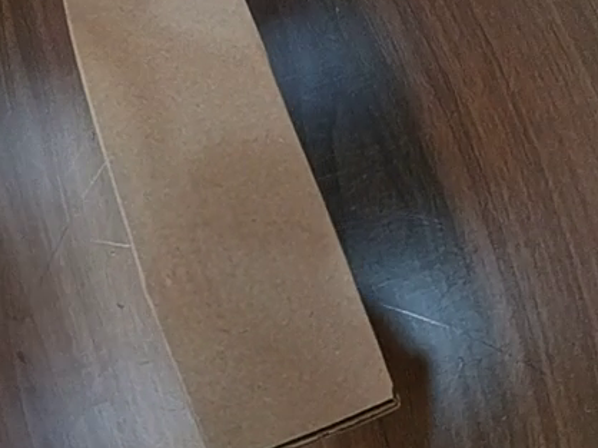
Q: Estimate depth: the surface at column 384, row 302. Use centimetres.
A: The camera depth at the surface at column 384, row 302 is 20.8 cm.
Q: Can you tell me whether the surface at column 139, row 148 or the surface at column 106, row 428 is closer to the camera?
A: From the camera's viewpoint, the closer of the surface at column 139, row 148 and the surface at column 106, row 428 is the surface at column 139, row 148.
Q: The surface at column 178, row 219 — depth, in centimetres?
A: By my estimate, the surface at column 178, row 219 is 11.3 cm from the camera.
